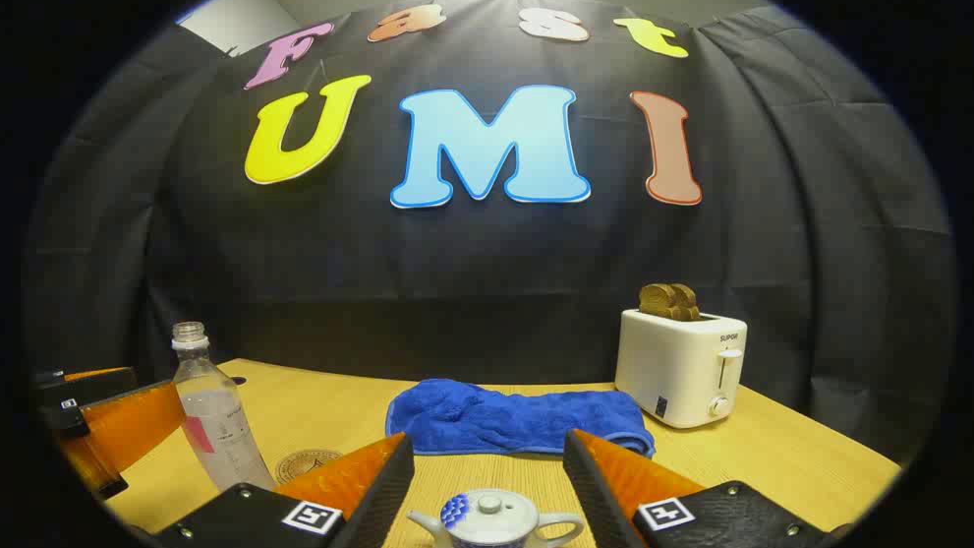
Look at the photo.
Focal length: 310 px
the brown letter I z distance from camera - 0.46 m
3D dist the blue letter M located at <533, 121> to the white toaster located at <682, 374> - 0.48 m
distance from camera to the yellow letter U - 0.45 m
